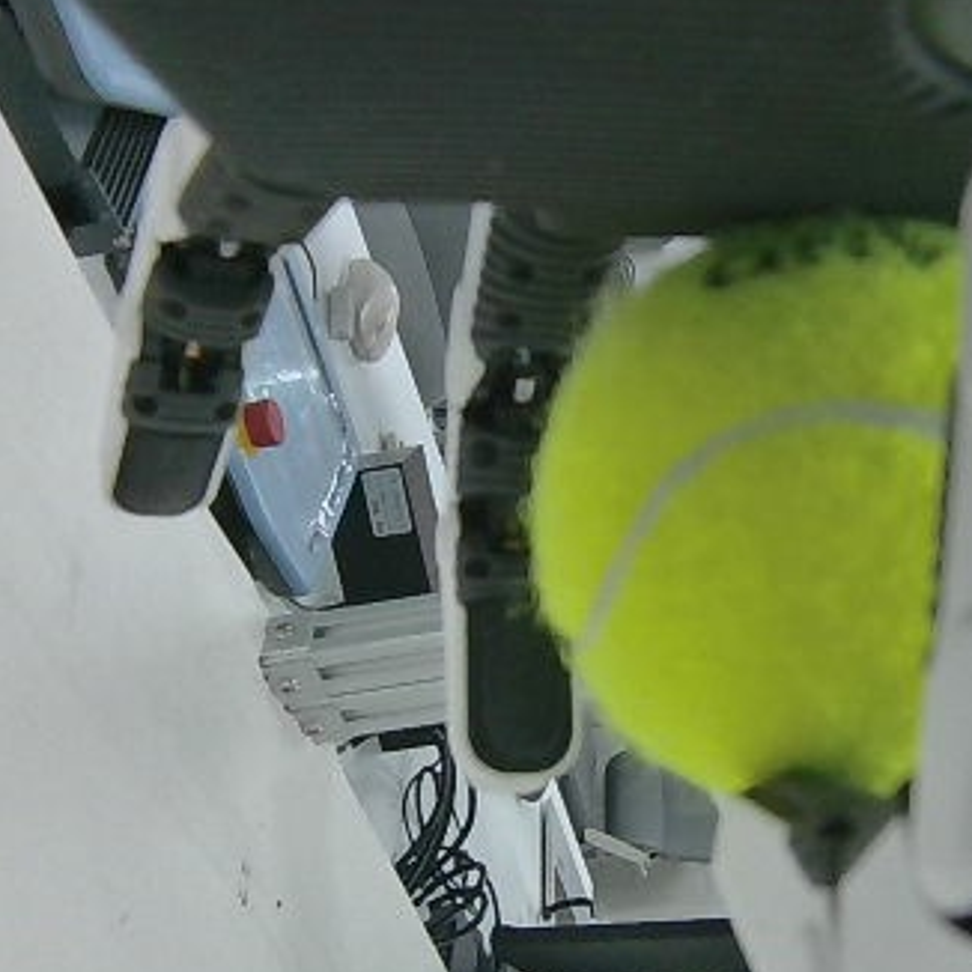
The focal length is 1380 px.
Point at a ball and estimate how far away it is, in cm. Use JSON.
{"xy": [776, 508], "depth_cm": 10.9}
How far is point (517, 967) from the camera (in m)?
1.131
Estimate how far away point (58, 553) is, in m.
0.493
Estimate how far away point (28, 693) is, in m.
0.458
